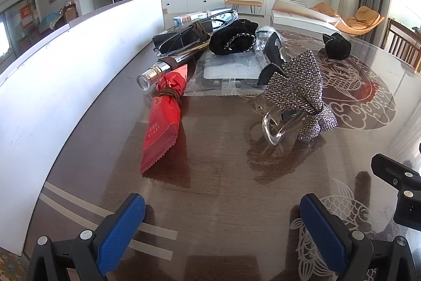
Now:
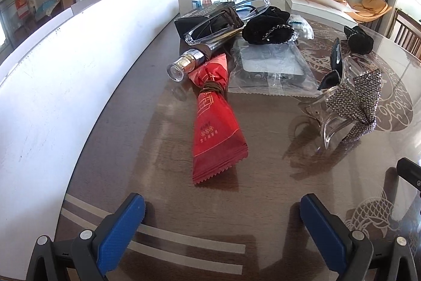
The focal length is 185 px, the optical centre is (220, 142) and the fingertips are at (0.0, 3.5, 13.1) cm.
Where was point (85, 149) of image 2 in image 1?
[65, 146]
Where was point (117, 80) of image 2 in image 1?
[98, 90]
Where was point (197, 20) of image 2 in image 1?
[171, 36]
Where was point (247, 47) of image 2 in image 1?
[213, 57]
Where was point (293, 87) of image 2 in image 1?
[247, 88]
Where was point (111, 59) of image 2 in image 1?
[93, 72]
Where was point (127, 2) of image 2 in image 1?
[110, 22]
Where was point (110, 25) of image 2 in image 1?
[94, 42]
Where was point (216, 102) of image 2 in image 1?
[164, 103]
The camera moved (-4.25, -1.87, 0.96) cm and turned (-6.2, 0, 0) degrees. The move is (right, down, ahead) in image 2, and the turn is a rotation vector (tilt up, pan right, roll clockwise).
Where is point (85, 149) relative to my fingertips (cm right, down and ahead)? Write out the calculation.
Same point in image 1: (65, 146)
Lens distortion: large, but it mostly cancels out here
Corrected for the turn = (65, 146) rotated by (6.2, 0, 0) degrees = (64, 126)
Disparity in y = 126 − 149 = -23 px
Pixels from centre = 126 − 142 = -16 px
Depth = (focal length × move down − pixels from centre × move ahead) / disparity = (185 × (-1.87) − (-16) × 0.96) / (-23) = (-345.95 − (-15.36)) / (-23) = -330.59 / (-23) = 14.4 cm
Right of the camera ≈ -13.2 cm
Down from the camera ≈ 0.7 cm
Offset = (right, down, depth) − fingertips = (-13.2, 0.7, 14.4) − (0.0, 3.5, 13.1) = (-13.2, -2.8, 1.3) cm
Between the fingers? no
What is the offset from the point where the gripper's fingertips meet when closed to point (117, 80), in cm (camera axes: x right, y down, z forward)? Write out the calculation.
Same point in image 1: (98, 90)
Lens distortion: too large to triangulate
Depth by eye ≈ 18.1 cm
Right of the camera ≈ -12.0 cm
Down from the camera ≈ -7.2 cm
Offset = (right, down, depth) − fingertips = (-12.0, -7.2, 18.1) − (0.0, 3.5, 13.1) = (-12.0, -10.7, 5.0) cm
Between the fingers? no
